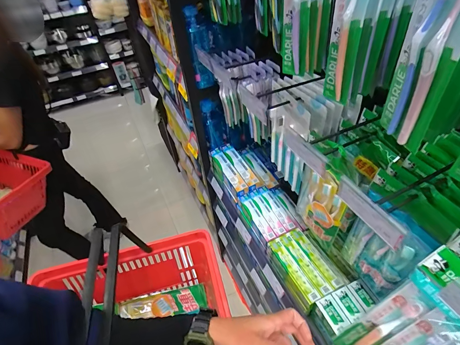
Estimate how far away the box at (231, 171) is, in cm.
92.9
